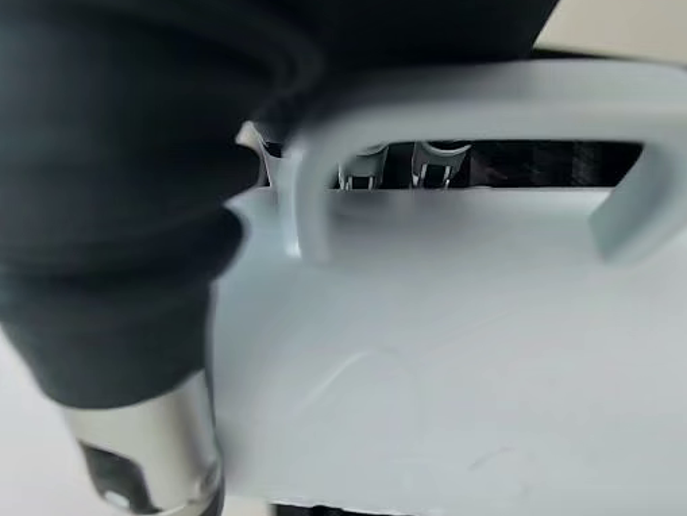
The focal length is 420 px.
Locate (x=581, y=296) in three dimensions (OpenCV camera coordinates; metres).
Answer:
(0.052, 0.009, 0.095)

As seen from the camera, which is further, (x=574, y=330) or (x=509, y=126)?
(x=574, y=330)

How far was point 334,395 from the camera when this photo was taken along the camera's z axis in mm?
98

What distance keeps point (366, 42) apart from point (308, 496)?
4.00 inches

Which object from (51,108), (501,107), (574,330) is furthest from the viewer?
(574,330)

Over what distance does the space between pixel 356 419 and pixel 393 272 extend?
0.037m

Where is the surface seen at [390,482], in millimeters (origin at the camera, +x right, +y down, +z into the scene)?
(12, 55, 100)

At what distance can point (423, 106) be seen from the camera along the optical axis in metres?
0.068

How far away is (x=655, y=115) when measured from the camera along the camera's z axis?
0.065 metres

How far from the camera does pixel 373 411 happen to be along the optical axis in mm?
98

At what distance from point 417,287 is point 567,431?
4.7cm

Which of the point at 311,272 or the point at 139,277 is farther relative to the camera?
the point at 311,272

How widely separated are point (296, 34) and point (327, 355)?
6.6cm

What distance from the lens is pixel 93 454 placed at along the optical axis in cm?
8.1

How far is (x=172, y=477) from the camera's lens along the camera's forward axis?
87mm

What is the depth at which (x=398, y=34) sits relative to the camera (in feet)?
0.230

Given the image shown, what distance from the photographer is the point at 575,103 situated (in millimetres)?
67

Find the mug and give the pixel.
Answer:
[496, 359]

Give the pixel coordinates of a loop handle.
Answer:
(509, 118)
